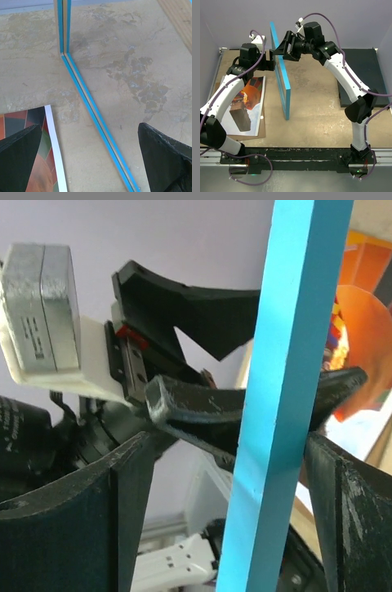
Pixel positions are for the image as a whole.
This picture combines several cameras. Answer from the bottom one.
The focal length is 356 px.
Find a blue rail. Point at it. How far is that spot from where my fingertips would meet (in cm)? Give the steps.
Where the fingertips would meet: pixel (229, 438), depth ≈ 15.0 cm
Blue rail: pixel (289, 322), depth ≈ 12.0 cm
Ahead = object depth − fingertip depth = 12.0 − 15.0 = -3.0 cm
Right of the fingertips ≈ 2.1 cm
Down from the fingertips ≈ -4.2 cm
Total distance = √(ahead² + right² + down²) = √((-3.0)² + 2.1² + (-4.2)²) = 5.6 cm
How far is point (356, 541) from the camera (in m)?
0.088
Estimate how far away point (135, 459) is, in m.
0.118
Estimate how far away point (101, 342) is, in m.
0.185
